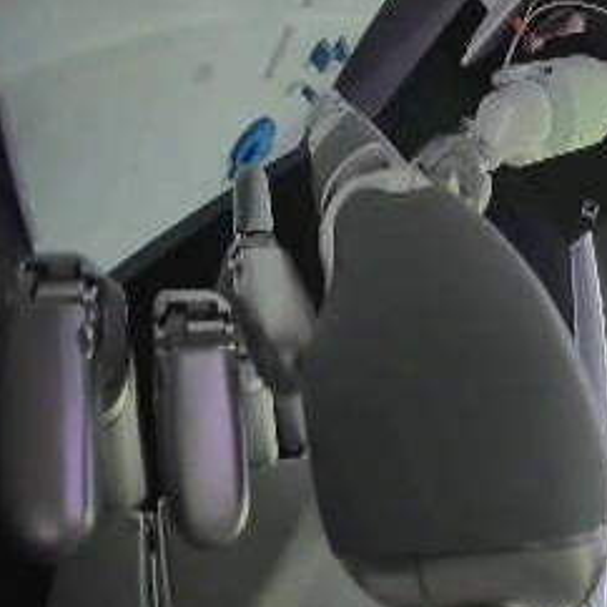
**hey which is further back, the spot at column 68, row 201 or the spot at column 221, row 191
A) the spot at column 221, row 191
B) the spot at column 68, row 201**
A

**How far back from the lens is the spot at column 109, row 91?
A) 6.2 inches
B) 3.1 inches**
A

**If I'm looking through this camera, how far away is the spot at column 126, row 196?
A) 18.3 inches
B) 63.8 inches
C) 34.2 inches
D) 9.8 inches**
D

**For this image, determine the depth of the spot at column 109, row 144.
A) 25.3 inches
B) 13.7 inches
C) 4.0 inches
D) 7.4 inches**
D

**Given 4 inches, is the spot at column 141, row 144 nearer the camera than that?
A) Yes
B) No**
B

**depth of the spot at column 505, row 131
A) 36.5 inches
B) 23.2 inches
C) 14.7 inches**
C

